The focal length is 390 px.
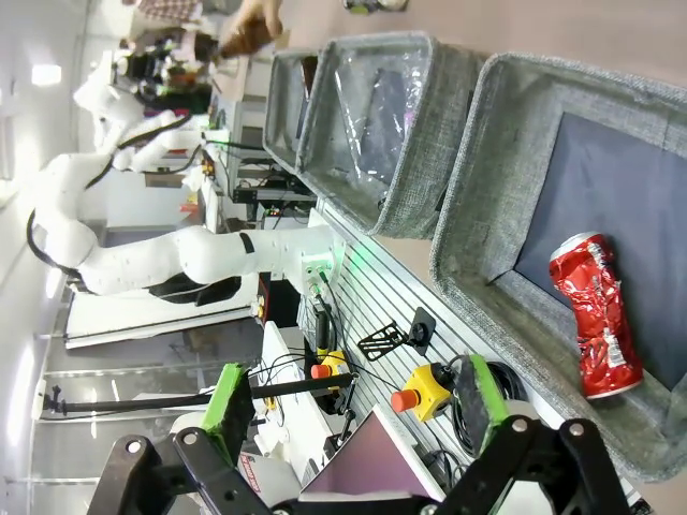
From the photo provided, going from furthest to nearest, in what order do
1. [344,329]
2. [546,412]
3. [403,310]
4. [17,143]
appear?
[17,143] → [344,329] → [403,310] → [546,412]

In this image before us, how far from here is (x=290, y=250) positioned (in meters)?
0.984

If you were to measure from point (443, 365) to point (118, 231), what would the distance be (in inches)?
230.56

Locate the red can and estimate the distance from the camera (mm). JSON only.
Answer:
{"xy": [597, 318], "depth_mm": 247}

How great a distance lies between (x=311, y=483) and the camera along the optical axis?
34.56 inches

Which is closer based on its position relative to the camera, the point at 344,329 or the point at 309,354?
the point at 344,329

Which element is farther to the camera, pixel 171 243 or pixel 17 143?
pixel 17 143

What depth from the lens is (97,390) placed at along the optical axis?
279.2cm

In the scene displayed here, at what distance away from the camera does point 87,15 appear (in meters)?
3.268

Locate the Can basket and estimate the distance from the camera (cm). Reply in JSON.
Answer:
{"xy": [462, 230], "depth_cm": 36.0}

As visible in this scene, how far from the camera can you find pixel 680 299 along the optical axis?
0.699 feet

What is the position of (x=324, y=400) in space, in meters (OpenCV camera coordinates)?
(-0.054, 0.381, 1.051)

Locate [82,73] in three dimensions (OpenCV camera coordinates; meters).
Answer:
(-3.273, -2.393, 3.675)

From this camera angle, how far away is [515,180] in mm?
344

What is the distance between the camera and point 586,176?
283 mm

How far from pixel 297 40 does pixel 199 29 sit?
339.5cm

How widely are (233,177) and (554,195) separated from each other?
224.9cm

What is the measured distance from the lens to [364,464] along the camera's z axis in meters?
0.757

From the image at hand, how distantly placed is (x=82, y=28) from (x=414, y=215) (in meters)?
5.294
